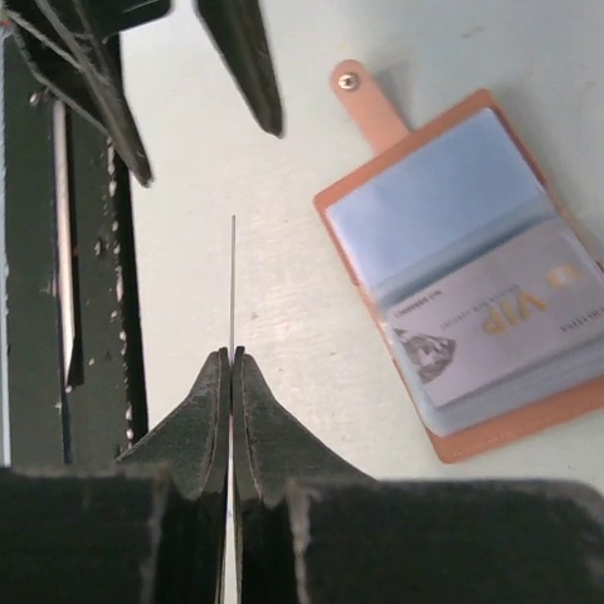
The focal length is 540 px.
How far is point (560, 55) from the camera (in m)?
0.264
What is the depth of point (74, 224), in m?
0.421
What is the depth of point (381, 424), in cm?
28.4
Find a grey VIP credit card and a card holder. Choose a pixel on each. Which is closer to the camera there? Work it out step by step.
Grey VIP credit card: at (527, 302), depth ≈ 24.1 cm
Card holder: at (449, 195), depth ≈ 26.9 cm
Comparison: 24.1 < 26.9
Answer: grey VIP credit card
